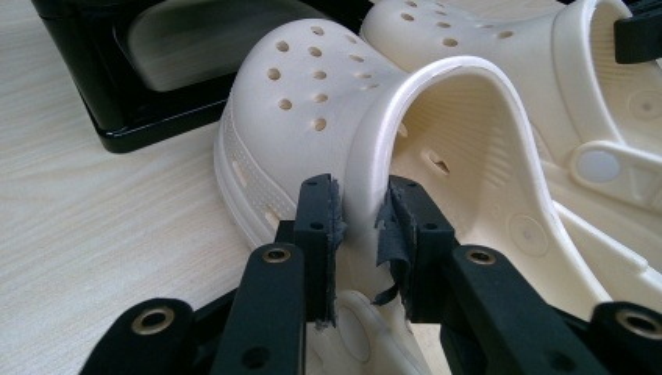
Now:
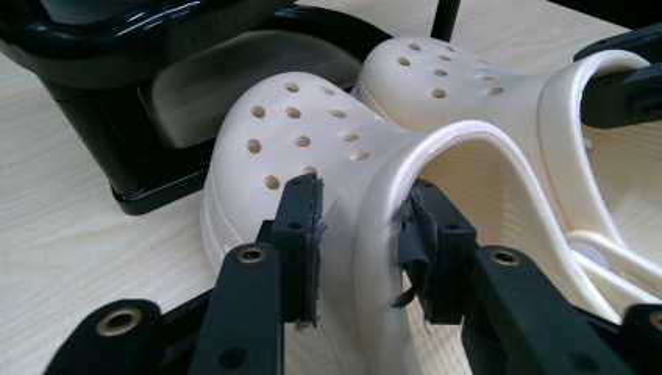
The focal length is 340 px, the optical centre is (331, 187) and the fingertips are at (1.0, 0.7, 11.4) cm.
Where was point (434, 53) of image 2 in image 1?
[431, 9]
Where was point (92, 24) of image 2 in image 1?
out of view
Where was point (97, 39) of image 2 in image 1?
out of view
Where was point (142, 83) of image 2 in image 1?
[121, 25]
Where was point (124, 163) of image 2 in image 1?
[110, 95]
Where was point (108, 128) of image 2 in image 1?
[95, 56]
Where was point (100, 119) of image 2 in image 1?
[88, 44]
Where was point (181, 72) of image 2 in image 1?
[156, 24]
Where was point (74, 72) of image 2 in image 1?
out of view
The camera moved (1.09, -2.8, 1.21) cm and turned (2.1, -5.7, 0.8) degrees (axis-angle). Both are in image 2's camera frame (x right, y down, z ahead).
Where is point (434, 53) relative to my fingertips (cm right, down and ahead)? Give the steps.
In image 1: (431, 9)
Lens distortion: small
Corrected for the turn = (431, 9) rotated by (-2.1, 5.7, -0.8) degrees = (464, 17)
Shift in y = 17 − 53 = -36 px
Pixels from centre = 17 − 187 = -170 px
Depth = (focal length × move down − pixels from centre × move ahead) ÷ shift = (340 × (-2.8) − (-170) × 1.21) ÷ (-36) = (-952 − (-205.7)) ÷ (-36) = -746.3 ÷ (-36) = 20.7 cm
Right of the camera = (x − centre x) × depth ÷ focal length = (434 − 331) × 20.7 ÷ 340 = 6.3 cm
Down from the camera = (y − centre y) × depth ÷ focal length = (53 − 187) × 20.7 ÷ 340 = -8.2 cm
Offset = (right, down, depth) − fingertips = (6.3, -8.2, 20.7) − (1.0, 0.7, 11.4) = (5.3, -8.9, 9.3) cm
If I closed now, would that point be between the fingertips? no
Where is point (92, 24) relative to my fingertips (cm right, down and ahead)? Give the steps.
In image 1: out of view, so can't triangulate
Depth ≈ 13.0 cm
Right of the camera = (x − centre x) × depth ÷ focal length = (92 − 331) × 13.0 ÷ 340 = -9.1 cm
Down from the camera = (y − centre y) × depth ÷ focal length = (24 − 187) × 13.0 ÷ 340 = -6.2 cm
Offset = (right, down, depth) − fingertips = (-9.1, -6.2, 13.0) − (1.0, 0.7, 11.4) = (-10.1, -6.9, 1.6) cm
If I closed now, would that point be between the fingertips? no
